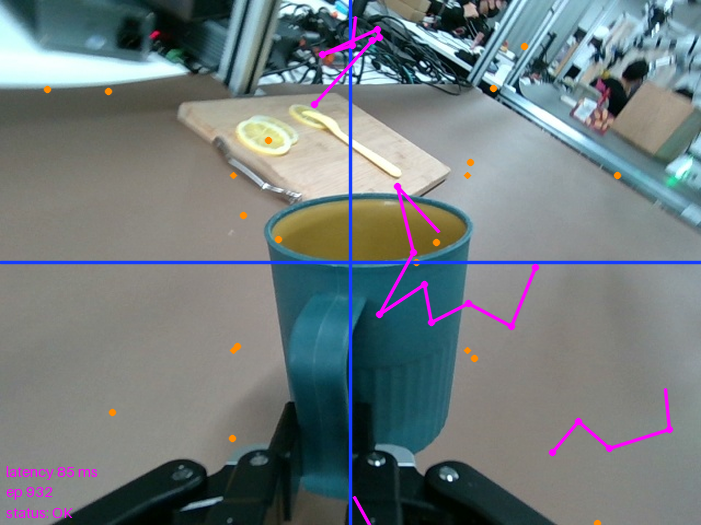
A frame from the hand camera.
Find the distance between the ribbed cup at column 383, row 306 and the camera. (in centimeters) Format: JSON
{"answer_cm": 14}
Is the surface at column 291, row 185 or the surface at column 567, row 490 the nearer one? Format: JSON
{"answer": "surface at column 567, row 490"}
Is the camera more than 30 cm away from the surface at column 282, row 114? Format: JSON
{"answer": true}
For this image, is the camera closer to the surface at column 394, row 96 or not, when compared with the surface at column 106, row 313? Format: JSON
{"answer": false}
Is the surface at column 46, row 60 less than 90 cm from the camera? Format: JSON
{"answer": true}
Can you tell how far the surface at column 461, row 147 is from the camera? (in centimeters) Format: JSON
{"answer_cm": 86}
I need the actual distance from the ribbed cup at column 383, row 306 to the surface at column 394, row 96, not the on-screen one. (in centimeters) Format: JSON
{"answer_cm": 89}
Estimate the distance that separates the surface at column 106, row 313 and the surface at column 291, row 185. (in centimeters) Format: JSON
{"answer_cm": 22}
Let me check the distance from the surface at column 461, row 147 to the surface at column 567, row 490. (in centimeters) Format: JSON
{"answer_cm": 69}
